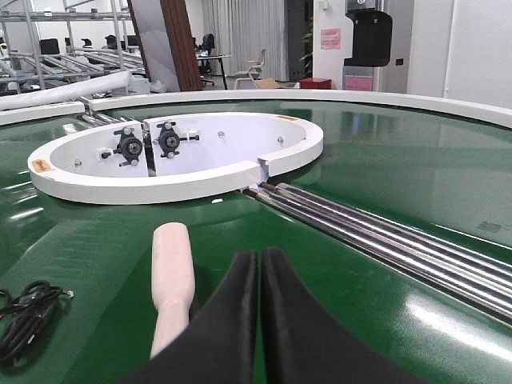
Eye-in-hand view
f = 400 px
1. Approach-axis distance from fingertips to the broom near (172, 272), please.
About 20.1 cm.
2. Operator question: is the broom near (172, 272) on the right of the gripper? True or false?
False.
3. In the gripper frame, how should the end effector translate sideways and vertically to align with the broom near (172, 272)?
7.3 cm left, 13.5 cm down.
